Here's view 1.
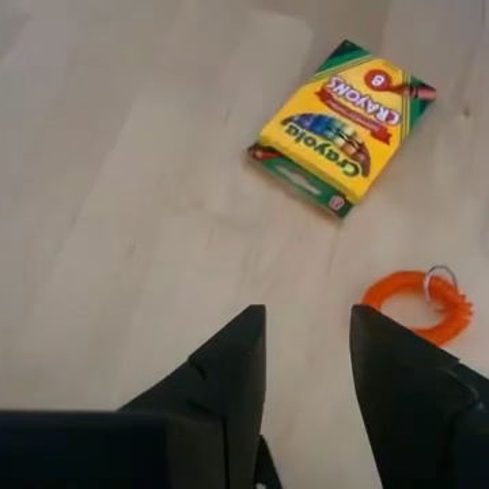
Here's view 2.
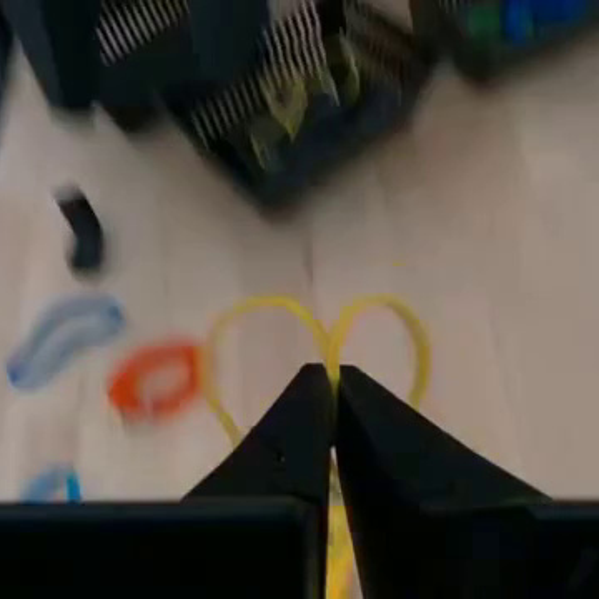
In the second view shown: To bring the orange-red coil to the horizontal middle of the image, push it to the right.
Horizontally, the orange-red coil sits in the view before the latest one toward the right.
